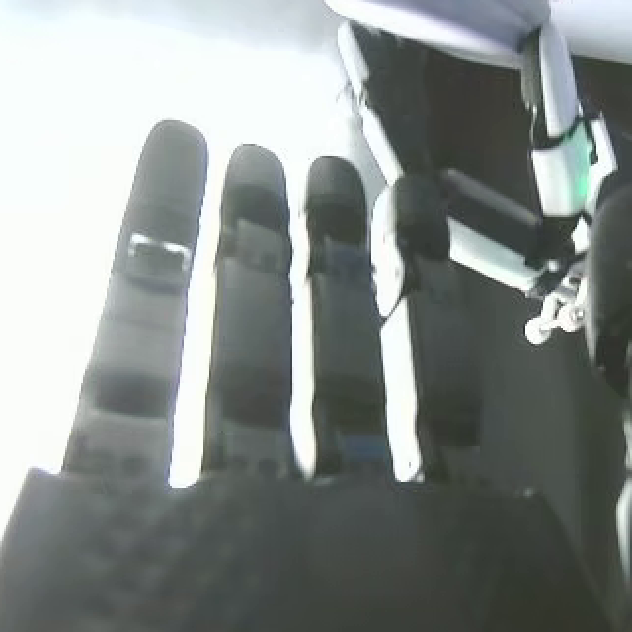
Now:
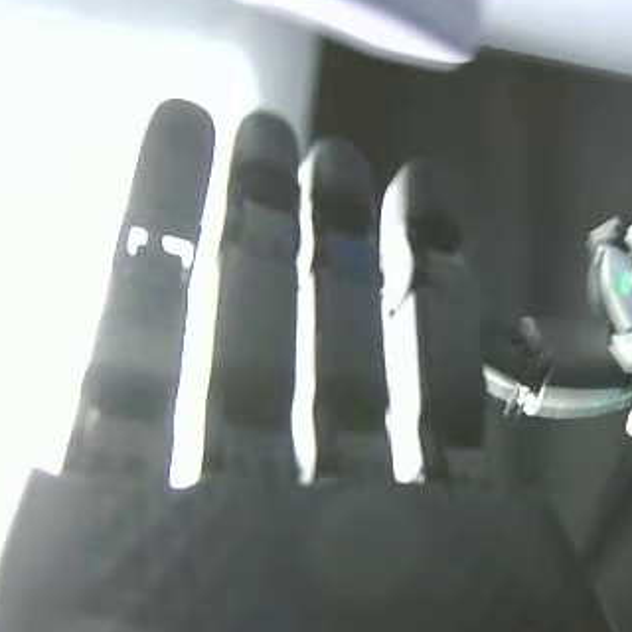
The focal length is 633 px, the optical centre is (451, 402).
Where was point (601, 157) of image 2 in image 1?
out of view
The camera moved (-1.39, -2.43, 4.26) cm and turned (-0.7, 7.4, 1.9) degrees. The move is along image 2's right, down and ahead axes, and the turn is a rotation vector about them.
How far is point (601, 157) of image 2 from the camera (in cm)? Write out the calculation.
Match in image 1: out of view, so can't triangulate
Depth by eye ≈ 73.3 cm
